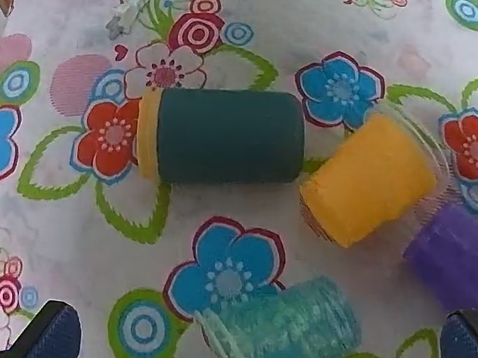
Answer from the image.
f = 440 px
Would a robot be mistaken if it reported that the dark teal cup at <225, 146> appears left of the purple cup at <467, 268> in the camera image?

No.

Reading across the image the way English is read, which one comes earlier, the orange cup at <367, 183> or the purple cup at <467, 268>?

The orange cup.

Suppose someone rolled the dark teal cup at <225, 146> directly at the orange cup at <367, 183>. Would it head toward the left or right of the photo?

Right.

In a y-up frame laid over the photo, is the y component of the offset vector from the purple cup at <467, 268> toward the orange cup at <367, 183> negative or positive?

Positive.

